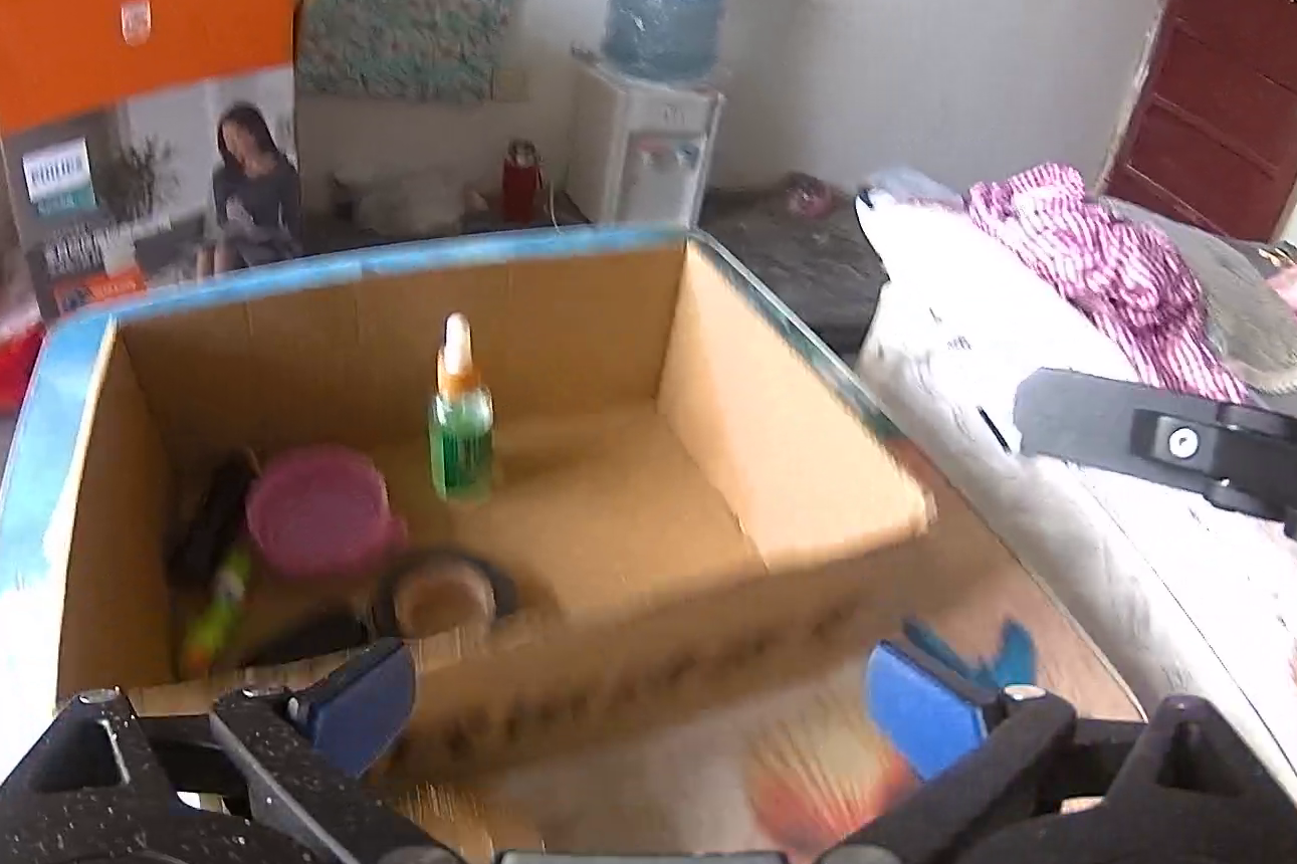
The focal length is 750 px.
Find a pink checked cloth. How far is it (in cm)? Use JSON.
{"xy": [1117, 269], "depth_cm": 53.2}
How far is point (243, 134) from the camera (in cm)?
86.2
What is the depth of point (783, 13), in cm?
167.4
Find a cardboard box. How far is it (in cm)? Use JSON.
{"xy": [704, 528], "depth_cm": 40.5}
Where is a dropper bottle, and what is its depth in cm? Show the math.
Location: (459, 415)
Edge pixels: (430, 407), (492, 407)
Span in pixels = 492 - 430 = 62 px
Real span ~ 3.1 cm
Distance from the camera = focal length * real span / span in pixels = 750 * 3.1 / 62 = 37.5 cm
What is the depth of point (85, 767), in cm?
7.2
